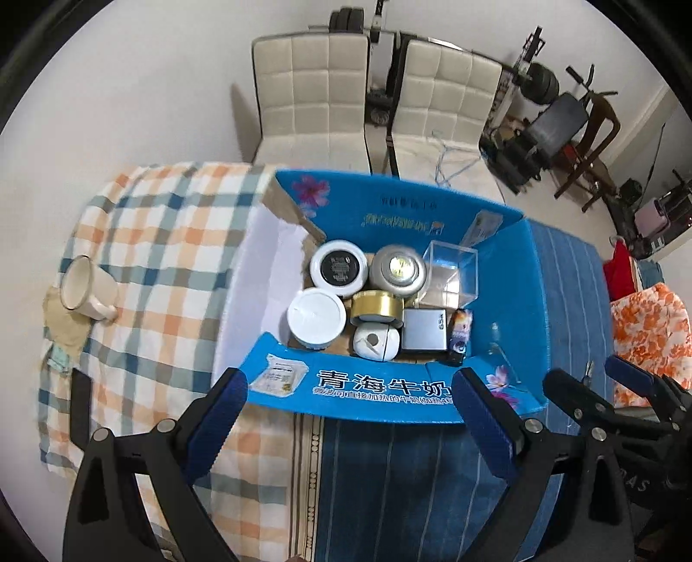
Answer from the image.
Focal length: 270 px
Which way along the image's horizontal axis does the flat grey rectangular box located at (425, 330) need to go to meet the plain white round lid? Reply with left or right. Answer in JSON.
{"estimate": "left"}

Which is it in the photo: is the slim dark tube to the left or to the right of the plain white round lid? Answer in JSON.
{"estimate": "right"}

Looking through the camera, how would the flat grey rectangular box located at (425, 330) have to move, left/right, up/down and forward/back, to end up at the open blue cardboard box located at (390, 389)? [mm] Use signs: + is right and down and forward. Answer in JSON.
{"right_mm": -51, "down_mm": 54, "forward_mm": -51}

